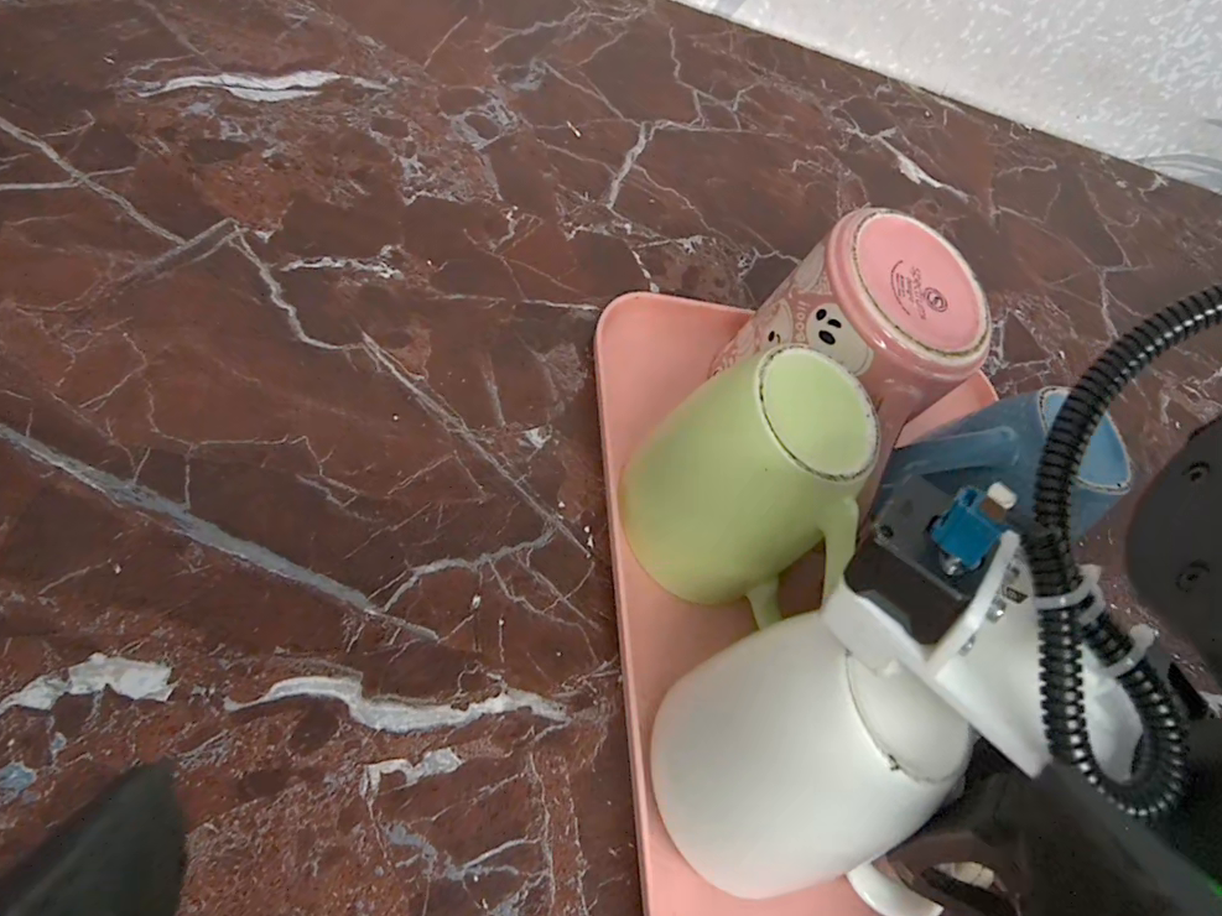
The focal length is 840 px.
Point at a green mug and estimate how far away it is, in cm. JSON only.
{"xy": [753, 490], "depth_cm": 32.3}
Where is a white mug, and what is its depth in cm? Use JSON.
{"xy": [790, 763], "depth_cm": 27.6}
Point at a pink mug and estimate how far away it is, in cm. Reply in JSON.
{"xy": [879, 311], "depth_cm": 34.9}
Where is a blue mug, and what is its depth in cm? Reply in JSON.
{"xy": [997, 441], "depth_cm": 38.5}
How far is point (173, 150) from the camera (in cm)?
39.7
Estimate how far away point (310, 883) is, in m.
0.28
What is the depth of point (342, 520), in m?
0.34
